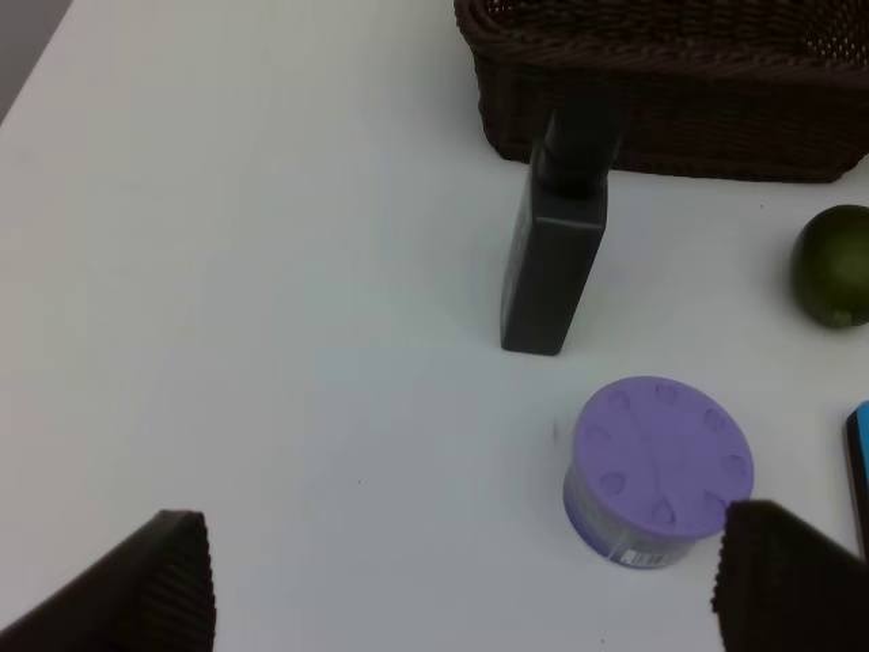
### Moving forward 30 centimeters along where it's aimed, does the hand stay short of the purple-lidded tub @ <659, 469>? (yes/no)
No.

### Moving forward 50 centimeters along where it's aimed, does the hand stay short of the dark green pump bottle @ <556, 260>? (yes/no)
No.

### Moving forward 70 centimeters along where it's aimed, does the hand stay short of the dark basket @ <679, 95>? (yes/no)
No.

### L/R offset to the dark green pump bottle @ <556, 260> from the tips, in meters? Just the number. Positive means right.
0.050

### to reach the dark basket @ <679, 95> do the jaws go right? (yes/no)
Yes.

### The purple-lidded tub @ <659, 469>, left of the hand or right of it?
right

